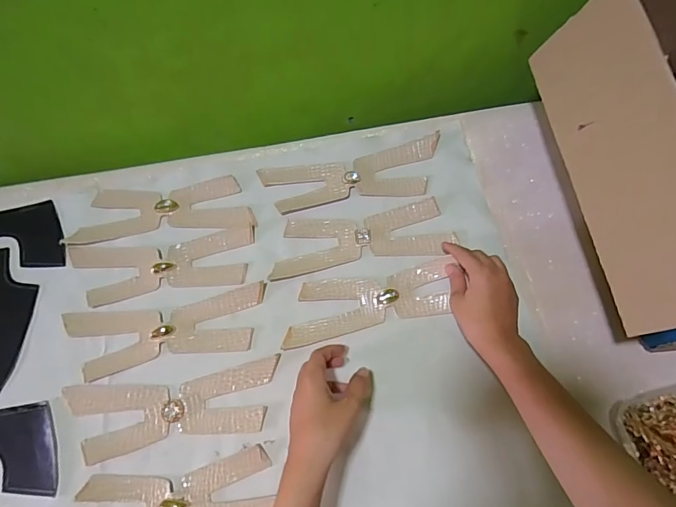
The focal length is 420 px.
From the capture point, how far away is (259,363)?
0.49 meters

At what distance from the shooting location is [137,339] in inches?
19.82

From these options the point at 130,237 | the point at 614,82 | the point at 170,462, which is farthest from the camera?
the point at 130,237

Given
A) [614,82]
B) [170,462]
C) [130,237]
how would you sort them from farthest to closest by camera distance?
1. [130,237]
2. [170,462]
3. [614,82]

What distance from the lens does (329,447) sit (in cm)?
35.9

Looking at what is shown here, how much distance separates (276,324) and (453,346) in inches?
8.03

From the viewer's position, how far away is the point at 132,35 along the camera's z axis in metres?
0.46

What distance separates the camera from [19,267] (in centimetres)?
54.4

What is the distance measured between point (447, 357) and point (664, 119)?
30.4 centimetres

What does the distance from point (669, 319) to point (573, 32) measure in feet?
1.02

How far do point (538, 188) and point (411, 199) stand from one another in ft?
0.54

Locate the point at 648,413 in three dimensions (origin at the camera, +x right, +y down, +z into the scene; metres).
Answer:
(0.305, 0.157, 0.408)

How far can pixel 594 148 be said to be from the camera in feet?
1.41

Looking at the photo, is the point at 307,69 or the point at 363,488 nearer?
the point at 363,488

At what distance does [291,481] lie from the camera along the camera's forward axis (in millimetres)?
344

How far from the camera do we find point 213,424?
46.9 cm

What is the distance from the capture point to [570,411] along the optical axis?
1.156 ft

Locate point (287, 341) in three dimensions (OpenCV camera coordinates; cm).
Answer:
(-5.8, 10.2, 49.2)

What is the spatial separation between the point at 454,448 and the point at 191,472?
28.0 cm

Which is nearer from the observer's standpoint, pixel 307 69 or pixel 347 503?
pixel 347 503

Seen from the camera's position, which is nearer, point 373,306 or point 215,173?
point 373,306

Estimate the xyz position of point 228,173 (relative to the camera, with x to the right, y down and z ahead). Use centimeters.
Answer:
(-14.6, -10.7, 57.4)

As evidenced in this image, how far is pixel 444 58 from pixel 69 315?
22.65 inches
